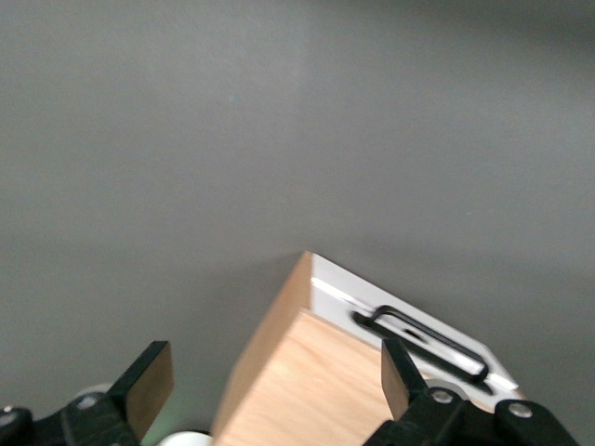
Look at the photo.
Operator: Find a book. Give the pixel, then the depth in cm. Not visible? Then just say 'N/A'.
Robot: N/A
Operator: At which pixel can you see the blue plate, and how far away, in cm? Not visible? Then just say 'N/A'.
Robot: N/A
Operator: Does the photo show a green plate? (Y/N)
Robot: N
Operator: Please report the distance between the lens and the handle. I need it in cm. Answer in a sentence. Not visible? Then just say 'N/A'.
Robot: The handle sits about 42.9 cm away.
